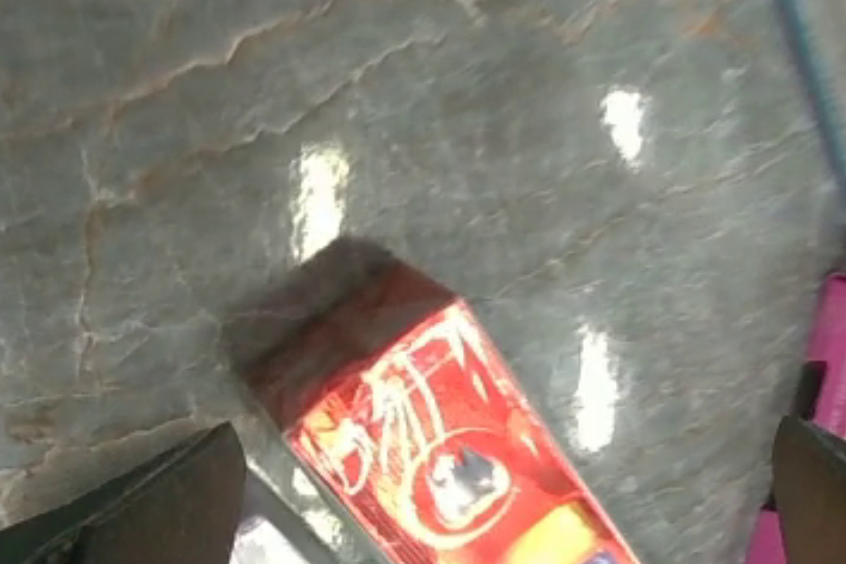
- TCP to the red box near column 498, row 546 along tool axis: 1.5 inches
